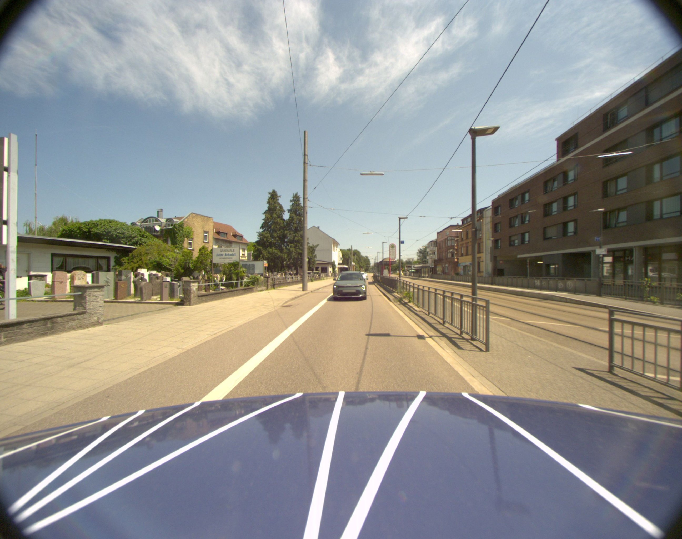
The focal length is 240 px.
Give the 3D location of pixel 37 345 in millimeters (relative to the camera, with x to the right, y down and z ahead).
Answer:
(-6388, 1546, 5020)

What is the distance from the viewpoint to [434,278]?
45.2 meters

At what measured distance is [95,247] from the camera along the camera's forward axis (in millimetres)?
15349

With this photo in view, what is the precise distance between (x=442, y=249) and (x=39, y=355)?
78976mm

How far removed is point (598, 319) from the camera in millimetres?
8680

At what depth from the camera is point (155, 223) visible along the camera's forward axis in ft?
140

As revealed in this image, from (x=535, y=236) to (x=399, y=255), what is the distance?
28.7m

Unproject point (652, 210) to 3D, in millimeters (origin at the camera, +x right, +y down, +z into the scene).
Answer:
(24643, -4887, 19011)

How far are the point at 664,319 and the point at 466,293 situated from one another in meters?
11.3

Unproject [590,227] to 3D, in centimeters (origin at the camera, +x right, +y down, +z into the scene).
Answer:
(2483, -447, 2399)

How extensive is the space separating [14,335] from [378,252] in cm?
3711

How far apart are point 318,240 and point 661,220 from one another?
56304 mm

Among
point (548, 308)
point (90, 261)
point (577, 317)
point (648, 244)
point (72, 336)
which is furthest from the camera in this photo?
point (648, 244)

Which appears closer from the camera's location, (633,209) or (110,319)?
(110,319)

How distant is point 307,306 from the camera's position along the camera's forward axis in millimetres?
11656

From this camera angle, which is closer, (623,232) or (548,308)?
(548,308)

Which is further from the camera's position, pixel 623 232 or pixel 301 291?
pixel 623 232

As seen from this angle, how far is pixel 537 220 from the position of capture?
3161cm

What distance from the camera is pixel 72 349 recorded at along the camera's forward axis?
496 centimetres

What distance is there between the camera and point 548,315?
929cm

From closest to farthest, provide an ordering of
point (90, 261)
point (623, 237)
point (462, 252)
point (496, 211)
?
point (90, 261) < point (623, 237) < point (496, 211) < point (462, 252)

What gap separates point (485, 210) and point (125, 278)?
5297 centimetres

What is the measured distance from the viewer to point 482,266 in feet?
156
